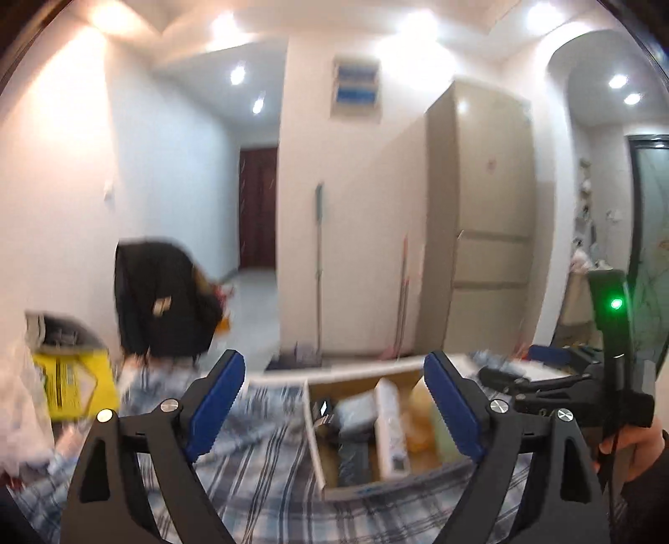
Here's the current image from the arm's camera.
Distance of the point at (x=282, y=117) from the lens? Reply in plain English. The camera is 139 cm from the point at (x=282, y=117).
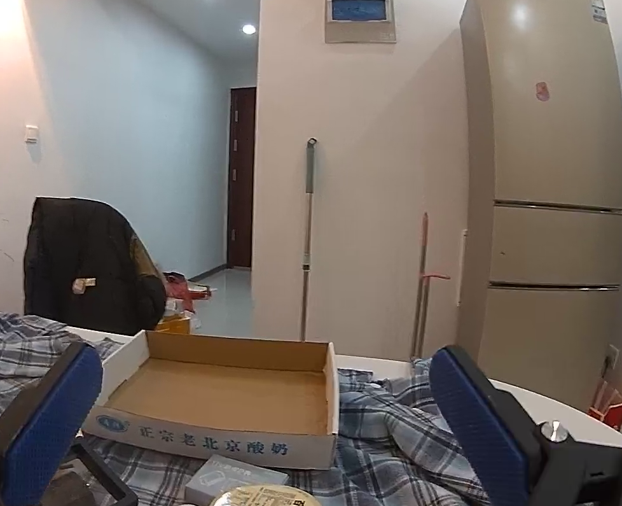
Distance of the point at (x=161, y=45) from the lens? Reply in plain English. The camera is 289 cm from the point at (x=161, y=45).
